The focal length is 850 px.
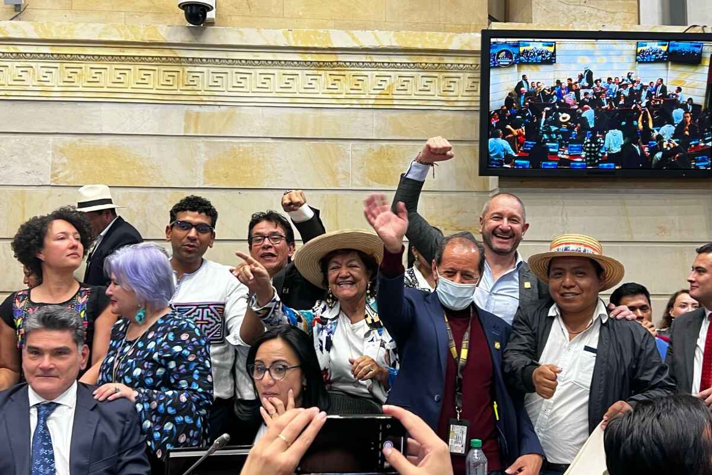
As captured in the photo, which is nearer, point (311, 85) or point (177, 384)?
point (177, 384)

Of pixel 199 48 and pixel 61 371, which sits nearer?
pixel 61 371

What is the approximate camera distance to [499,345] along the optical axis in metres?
3.94

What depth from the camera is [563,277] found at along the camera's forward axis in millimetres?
4129

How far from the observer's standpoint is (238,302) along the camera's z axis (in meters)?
4.64

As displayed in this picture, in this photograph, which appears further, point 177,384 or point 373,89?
point 373,89

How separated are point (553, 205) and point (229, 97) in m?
3.07

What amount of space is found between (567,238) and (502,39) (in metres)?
3.73

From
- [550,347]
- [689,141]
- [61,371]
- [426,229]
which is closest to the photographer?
[61,371]

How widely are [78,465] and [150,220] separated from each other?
445 centimetres

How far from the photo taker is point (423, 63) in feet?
25.7

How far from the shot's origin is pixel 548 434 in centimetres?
395

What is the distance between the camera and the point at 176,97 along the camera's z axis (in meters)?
7.65

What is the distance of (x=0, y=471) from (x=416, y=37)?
18.6 ft

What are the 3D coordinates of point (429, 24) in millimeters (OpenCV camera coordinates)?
(702, -2042, 8133)

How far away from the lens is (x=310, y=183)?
768 centimetres

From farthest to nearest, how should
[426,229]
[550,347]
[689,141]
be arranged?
1. [689,141]
2. [426,229]
3. [550,347]

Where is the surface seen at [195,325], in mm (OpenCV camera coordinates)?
(-750, 411, 3967)

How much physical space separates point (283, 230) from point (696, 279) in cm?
234

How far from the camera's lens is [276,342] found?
371cm

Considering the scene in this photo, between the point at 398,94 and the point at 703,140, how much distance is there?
108 inches

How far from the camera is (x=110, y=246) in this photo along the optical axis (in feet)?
19.5

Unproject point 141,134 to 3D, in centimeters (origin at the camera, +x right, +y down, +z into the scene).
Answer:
(-192, -92, 759)
